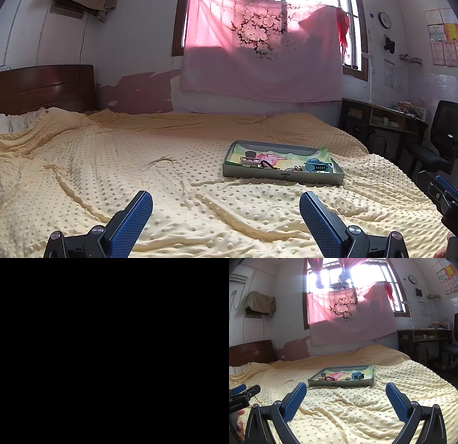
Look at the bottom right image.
Estimate depth: the spot at pixel (366,432).
a. 82 millimeters
b. 42 millimeters
c. 160 millimeters
d. 21 millimeters
c. 160 millimeters
How much distance lies between the shallow grey tray at (340,383) and the desk at (424,335), point to point?
a. 835 millimeters
b. 2817 millimeters
c. 1252 millimeters
d. 1878 millimeters
c. 1252 millimeters
How far off is the spot at pixel (335,346) from whoever took this picture?
a. 434 millimeters
b. 239 millimeters
c. 1431 millimeters
d. 788 millimeters
c. 1431 millimeters
What is the depth value of the desk at (424,335)?
a. 116 millimeters
b. 900 millimeters
c. 454 millimeters
d. 229 millimeters
b. 900 millimeters
I need the actual distance from the spot at pixel (378,422) to the spot at pixel (366,432), not the on-screen one.
a. 67 millimeters
b. 43 millimeters
c. 106 millimeters
b. 43 millimeters
Distance of the spot at pixel (304,379) relative to the spot at pixel (363,424)?
a. 496 millimeters
b. 120 millimeters
c. 244 millimeters
d. 59 millimeters
a. 496 millimeters
